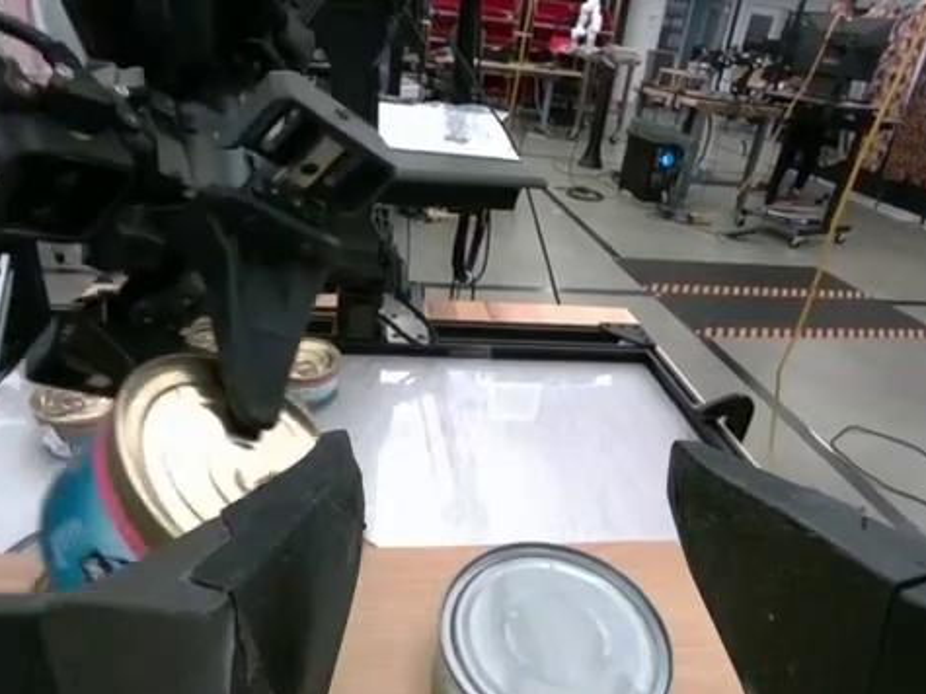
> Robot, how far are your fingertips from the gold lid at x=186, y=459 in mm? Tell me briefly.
Distance is 118 millimeters.
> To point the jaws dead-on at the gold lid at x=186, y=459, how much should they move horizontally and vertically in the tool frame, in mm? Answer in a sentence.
Move the gripper 91 millimeters to the left and 37 millimeters down.
